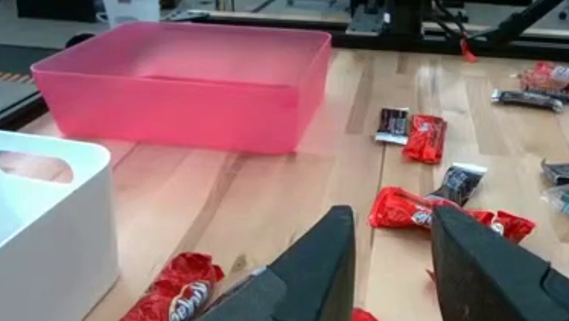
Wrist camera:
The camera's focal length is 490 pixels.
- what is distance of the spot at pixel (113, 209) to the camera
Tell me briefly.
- Roughly 11.8 in.
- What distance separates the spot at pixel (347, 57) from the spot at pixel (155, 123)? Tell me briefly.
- Around 12.7 in, point to point.
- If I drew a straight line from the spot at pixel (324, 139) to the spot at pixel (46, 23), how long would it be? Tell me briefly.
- That's roughly 167.3 in.
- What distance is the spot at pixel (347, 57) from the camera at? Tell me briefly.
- Looks like 27.1 in.
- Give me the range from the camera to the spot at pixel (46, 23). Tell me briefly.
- Somewhere near 162.2 in.
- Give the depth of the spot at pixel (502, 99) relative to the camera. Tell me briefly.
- I'd estimate 21.0 in.
